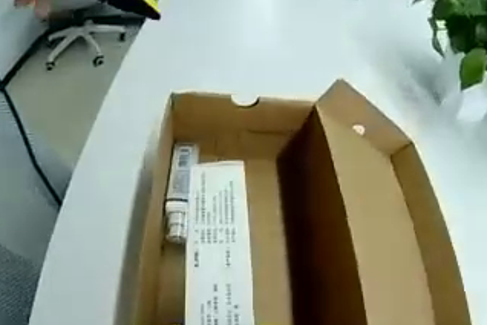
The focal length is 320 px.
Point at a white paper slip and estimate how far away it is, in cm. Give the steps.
Position in the image: (216, 250)
Edges: (186, 289), (251, 289)
Span in pixels = 251 - 186 = 65 px
True span ≈ 2.7 cm
Depth = focal length · true span / span in pixels = 320 · 2.7 / 65 = 13.3 cm
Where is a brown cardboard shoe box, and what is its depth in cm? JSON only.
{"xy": [357, 270], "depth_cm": 21.5}
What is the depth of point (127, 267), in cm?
29.5
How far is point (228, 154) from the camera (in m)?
0.380
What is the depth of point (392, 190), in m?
0.336
